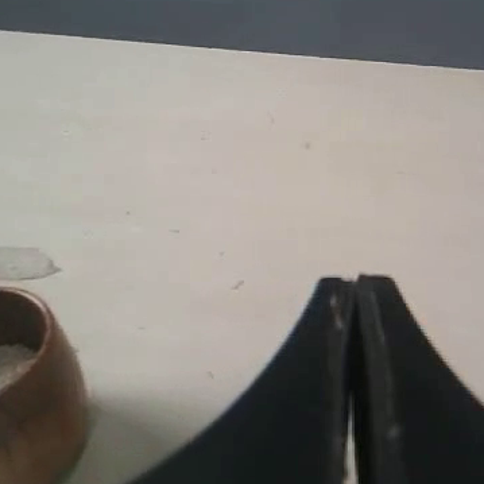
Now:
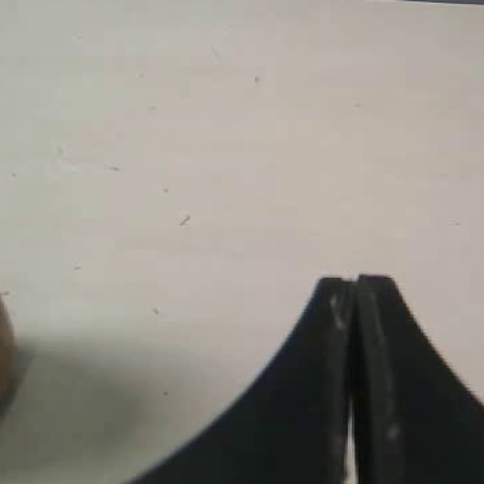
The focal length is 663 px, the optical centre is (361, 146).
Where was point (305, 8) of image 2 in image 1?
[353, 74]
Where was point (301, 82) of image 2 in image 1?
[348, 150]
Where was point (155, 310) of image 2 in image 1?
[210, 373]
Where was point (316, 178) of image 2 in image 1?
[360, 247]
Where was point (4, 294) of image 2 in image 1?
[77, 352]
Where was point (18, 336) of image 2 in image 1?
[90, 396]
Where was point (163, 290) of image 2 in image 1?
[217, 353]
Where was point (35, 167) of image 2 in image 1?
[105, 228]
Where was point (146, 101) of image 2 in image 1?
[205, 165]
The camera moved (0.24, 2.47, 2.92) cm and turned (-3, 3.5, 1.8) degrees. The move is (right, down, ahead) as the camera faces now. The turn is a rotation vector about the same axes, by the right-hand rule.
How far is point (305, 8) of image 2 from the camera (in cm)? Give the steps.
In image 1: (353, 74)
Lens distortion: small
With the camera's turn undone = (353, 74) rotated by (3, -3.5, -1.8) degrees = (309, 39)
Parallax in y = 39 - 8 = 31 px
Pixels from centre = 39 - 146 = -107 px
Depth = (focal length * move down - pixels from centre * move ahead) / parallax = (663 * 2.47 - (-107) * 2.92) / 31 = (1637.61 - (-312.44)) / 31 = 1950.05 / 31 = 62.9 cm
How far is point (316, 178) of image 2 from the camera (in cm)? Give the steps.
In image 1: (360, 247)
Lens distortion: small
With the camera's turn undone = (360, 247) rotated by (3, -3.5, -1.8) degrees = (322, 212)
Parallax in y = 212 - 178 = 34 px
Pixels from centre = 212 - 146 = 66 px
Depth = (focal length * move down - pixels from centre * move ahead) / parallax = (663 * 2.47 - 66 * 2.92) / 34 = (1637.61 - 192.72) / 34 = 1444.89 / 34 = 42.5 cm
